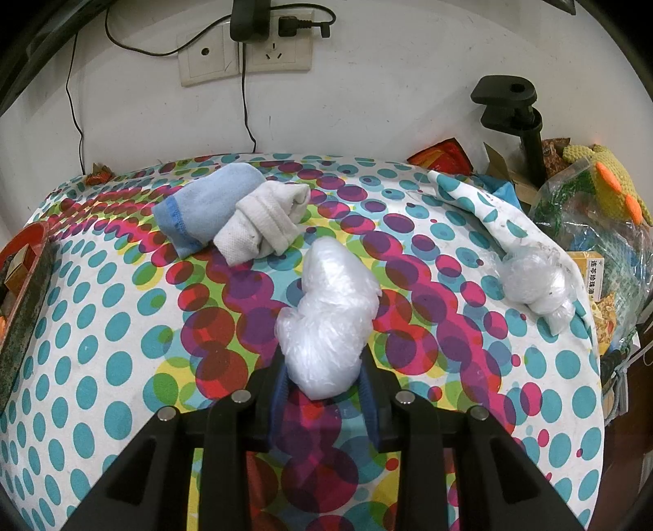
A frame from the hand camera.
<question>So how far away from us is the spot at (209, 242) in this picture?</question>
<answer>approximately 172 millimetres</answer>
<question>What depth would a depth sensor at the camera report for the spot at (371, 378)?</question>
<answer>approximately 88 millimetres</answer>
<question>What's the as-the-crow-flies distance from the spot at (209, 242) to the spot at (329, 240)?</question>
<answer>approximately 103 millimetres</answer>
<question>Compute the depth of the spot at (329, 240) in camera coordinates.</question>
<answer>approximately 120 millimetres</answer>
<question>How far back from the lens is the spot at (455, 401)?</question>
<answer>approximately 110 millimetres</answer>
